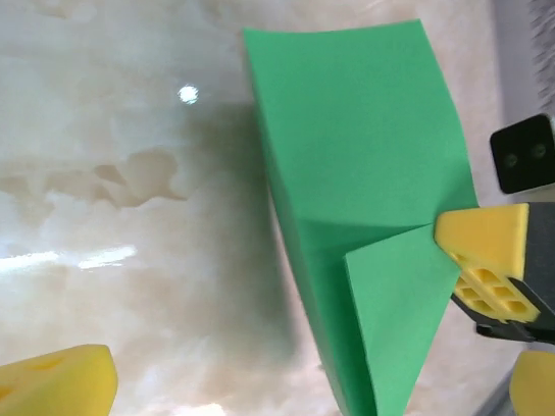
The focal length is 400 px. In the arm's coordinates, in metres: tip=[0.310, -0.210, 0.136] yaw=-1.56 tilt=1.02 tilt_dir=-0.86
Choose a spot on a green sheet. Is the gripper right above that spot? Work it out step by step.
Green sheet: pixel (365, 152)
Going straight down, the gripper lands at: (91, 322)
Gap right in the image ≈ 0.066 m
Gap up in the image ≈ 0.073 m
Image right, in the arm's axes = (cos(yaw), sin(yaw)) = (cos(-1.56), sin(-1.56)) = (0.011, -1.000)
Image up, in the arm's axes = (-sin(yaw), cos(yaw)) = (1.000, 0.011)
Move = gap right × image right + gap up × image up = 0.066 × (0.011, -1.000) + 0.073 × (1.000, 0.011) = (0.074, -0.065) m
New position = tip + move = (0.310, -0.210) + (0.074, -0.065) = (0.384, -0.275) m
Length of the move = √(0.074² + (-0.065)²) = 0.098 m
Lined up (within 0.02 m)? 0.098 ≥ 0.02, so no
